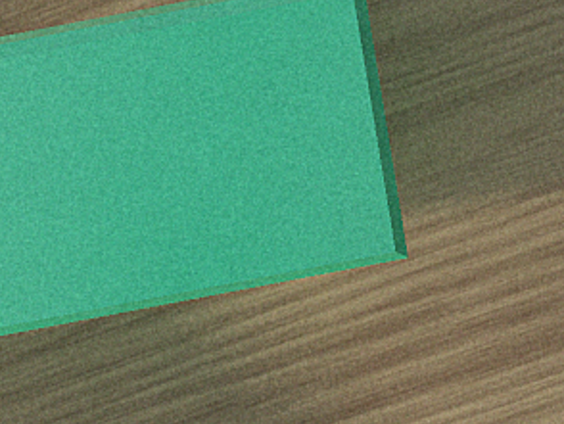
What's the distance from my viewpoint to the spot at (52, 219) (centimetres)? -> 11.7
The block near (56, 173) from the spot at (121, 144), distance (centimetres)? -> 0.8
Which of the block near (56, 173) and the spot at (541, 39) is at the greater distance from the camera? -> spot at (541, 39)
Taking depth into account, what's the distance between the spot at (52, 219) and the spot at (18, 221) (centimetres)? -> 0.4
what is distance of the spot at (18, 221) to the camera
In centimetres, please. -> 11.7
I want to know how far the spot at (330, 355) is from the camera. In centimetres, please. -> 15.7
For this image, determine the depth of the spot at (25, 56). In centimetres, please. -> 11.3
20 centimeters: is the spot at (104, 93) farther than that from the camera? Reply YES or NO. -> NO
